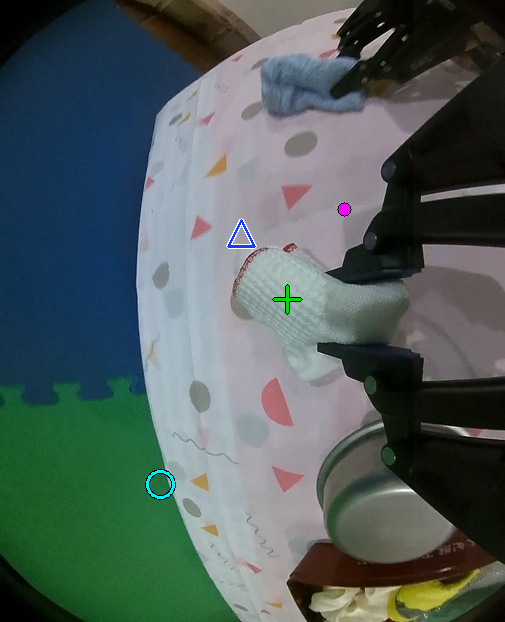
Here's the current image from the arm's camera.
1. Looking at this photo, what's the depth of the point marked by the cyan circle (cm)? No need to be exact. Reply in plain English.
It's 24 cm away.
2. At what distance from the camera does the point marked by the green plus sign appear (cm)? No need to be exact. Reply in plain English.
Around 11 cm.
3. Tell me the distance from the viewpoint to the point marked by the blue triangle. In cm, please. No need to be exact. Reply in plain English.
About 20 cm.
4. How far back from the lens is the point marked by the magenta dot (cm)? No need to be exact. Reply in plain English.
Its depth is about 15 cm.
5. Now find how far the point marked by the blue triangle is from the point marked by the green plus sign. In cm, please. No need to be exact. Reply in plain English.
roughly 11 cm
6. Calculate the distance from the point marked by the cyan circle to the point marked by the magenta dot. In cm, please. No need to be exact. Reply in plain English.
Roughly 38 cm in a straight line.
